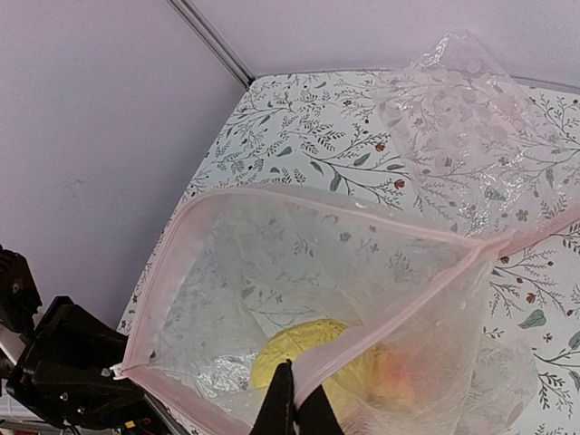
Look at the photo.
Compared to pixel x=550, y=141, how much farther from the lens is pixel x=454, y=111? Use a full sentence. The depth of pixel x=454, y=111 minus the depth of pixel x=550, y=141 comes out to 0.096 m.
Pixel x=536, y=96 and pixel x=33, y=172: how much farther off is the second one? Use a full sentence. In this image, pixel x=33, y=172 is behind pixel x=536, y=96 by roughly 0.082 m.
From this vantage point, how far off is pixel x=268, y=33? Tell me briefly. Pixel x=268, y=33 lies at roughly 0.580 m from the camera.
From the viewpoint of this shot, is pixel x=222, y=180 under 0.3 m away? Answer yes or no. No.
